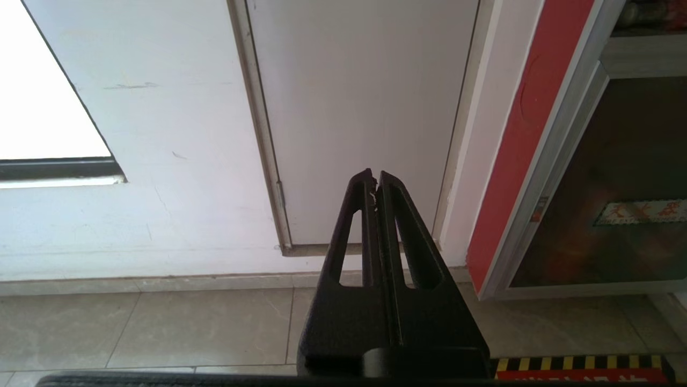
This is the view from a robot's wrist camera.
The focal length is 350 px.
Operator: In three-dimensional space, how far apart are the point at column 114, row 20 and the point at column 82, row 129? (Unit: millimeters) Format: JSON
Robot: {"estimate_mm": 403}
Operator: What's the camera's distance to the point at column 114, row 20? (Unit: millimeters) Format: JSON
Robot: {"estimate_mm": 756}
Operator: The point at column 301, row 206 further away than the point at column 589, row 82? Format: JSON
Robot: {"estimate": true}
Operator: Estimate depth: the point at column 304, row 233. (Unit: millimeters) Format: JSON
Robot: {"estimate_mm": 1245}
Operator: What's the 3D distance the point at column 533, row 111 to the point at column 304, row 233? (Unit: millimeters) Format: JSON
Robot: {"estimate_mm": 802}
